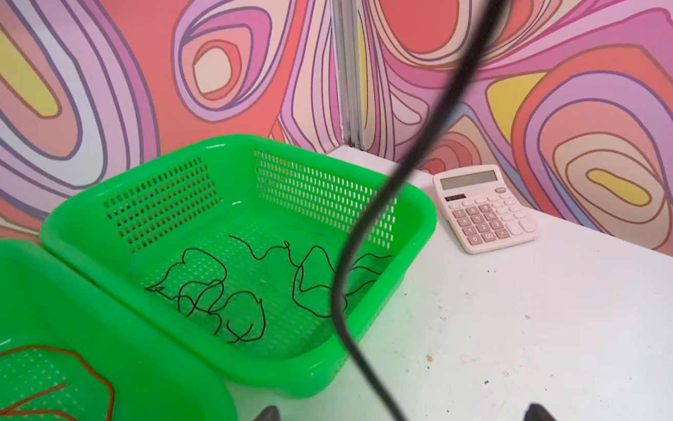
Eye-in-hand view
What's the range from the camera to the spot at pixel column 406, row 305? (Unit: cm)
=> 39.2 cm
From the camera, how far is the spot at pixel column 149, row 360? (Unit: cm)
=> 27.2 cm
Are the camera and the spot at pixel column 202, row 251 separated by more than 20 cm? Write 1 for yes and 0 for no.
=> 1
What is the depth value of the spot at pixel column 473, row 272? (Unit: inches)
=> 16.5 in
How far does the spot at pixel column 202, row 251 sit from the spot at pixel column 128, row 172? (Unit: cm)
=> 12.3 cm
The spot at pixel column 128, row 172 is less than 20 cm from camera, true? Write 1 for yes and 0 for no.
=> 0
